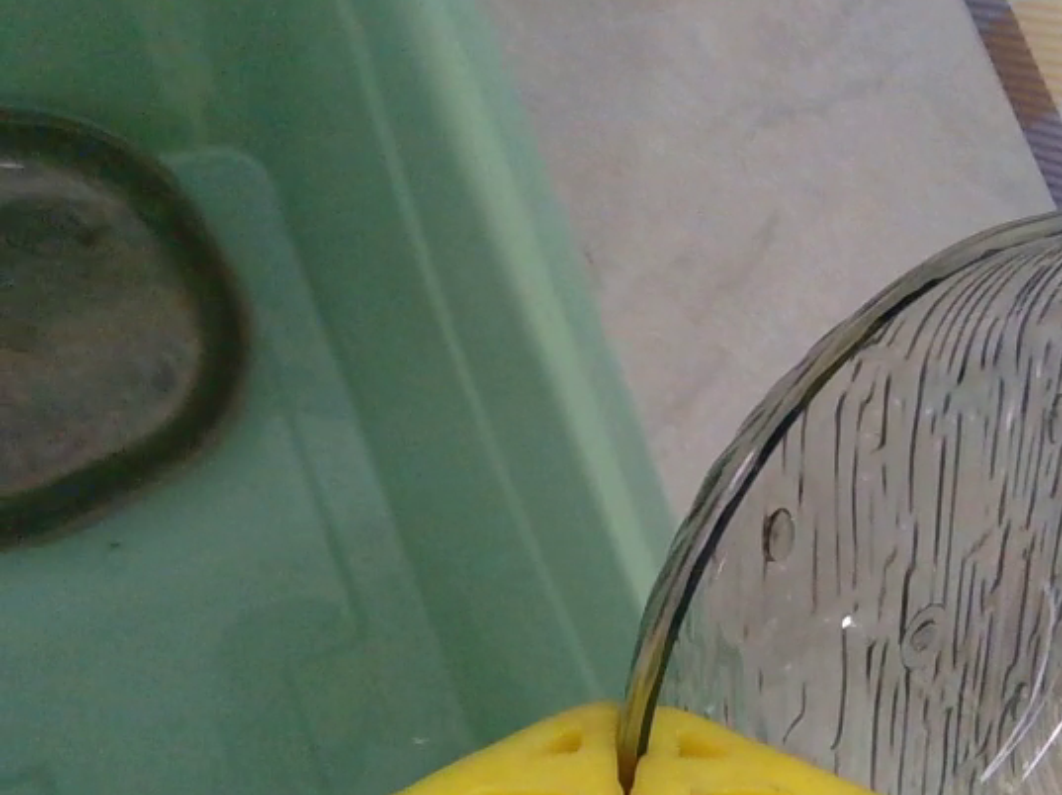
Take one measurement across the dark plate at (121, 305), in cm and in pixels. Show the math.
Real span ≈ 12.8 cm
Edges: (123, 145), (123, 495)
Span in pixels = 495 − 145 = 350 px
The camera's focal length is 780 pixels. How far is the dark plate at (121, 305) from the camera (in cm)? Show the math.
Distance from the camera = focal length × real span ÷ span in pixels = 780 × 12.8 ÷ 350 = 28.5 cm
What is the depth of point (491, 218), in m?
0.179
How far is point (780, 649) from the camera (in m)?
0.116
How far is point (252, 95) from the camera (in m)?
0.299
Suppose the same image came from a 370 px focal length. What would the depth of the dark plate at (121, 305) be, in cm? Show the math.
Distance from the camera = focal length × real span ÷ span in pixels = 370 × 12.8 ÷ 350 = 13.5 cm
